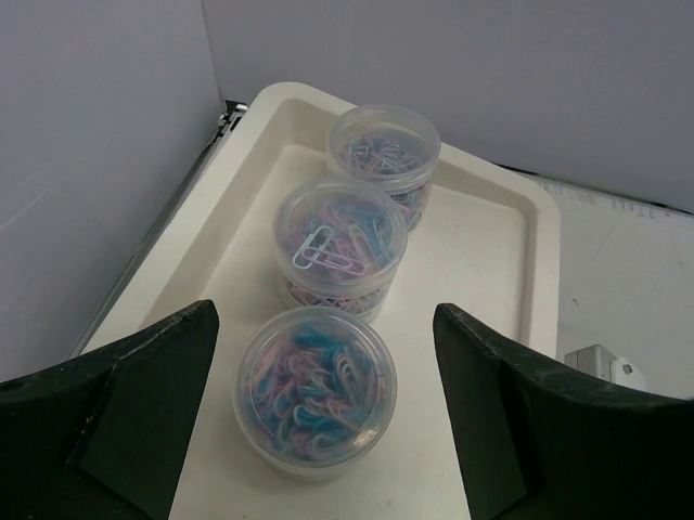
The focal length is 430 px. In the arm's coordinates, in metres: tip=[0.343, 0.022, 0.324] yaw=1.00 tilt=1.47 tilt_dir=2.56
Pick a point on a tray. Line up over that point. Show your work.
Tray: at (510, 249)
Spot straight below the gripper: (319, 335)
Error right in the picture ≈ 0.113 m
Error up in the picture ≈ 0.078 m
Picture right, in the arm's axes = (cos(yaw), sin(yaw)) = (cos(1.00), sin(1.00)) = (0.540, 0.841)
Picture up, in the arm's axes = (-sin(yaw), cos(yaw)) = (-0.841, 0.540)
Move = error right × picture right + error up × picture up = 0.113 × (0.540, 0.841) + 0.078 × (-0.841, 0.540) = (-0.005, 0.137) m
Goal = tip + move = (0.343, 0.022) + (-0.005, 0.137) = (0.338, 0.159) m
Length of the move = √((-0.005)² + 0.137²) = 0.137 m
Already lined up (within 0.02 m)? 0.137 ≥ 0.02, so no
